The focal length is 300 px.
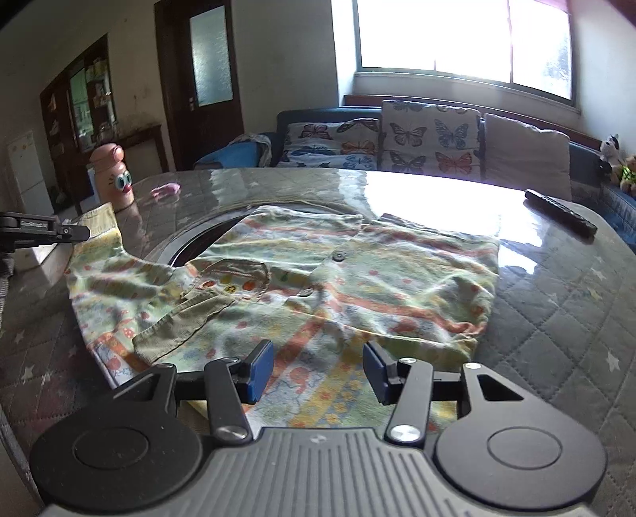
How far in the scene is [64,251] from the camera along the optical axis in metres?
0.411

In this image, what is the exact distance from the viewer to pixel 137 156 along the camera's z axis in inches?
96.21

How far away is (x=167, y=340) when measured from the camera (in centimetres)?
21.4

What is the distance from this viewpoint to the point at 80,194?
3.215 meters

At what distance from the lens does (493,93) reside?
180.5 centimetres

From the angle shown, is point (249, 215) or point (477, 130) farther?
point (477, 130)

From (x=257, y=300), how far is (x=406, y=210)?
266 millimetres

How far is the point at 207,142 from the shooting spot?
8.247 ft

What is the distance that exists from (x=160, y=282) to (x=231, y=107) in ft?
8.255

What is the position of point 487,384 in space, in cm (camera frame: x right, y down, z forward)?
(5.3, 3.4, 7.7)

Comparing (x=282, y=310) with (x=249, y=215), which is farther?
(x=249, y=215)

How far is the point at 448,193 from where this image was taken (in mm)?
477

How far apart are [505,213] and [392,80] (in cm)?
229.7

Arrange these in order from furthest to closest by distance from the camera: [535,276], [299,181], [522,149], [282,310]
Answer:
[522,149]
[299,181]
[535,276]
[282,310]

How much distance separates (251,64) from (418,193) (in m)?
2.074

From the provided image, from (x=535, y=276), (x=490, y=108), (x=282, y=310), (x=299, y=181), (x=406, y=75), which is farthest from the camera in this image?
(x=406, y=75)

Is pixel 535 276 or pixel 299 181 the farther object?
pixel 299 181

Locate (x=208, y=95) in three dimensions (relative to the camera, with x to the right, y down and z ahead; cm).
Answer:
(-107.0, -174.8, 233.8)

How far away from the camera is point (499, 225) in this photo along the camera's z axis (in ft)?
1.220

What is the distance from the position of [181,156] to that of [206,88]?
0.721 m

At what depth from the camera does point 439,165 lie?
1.534 m

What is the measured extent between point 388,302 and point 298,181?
380 millimetres

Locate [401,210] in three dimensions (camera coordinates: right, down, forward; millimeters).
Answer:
(123, -98, 421)
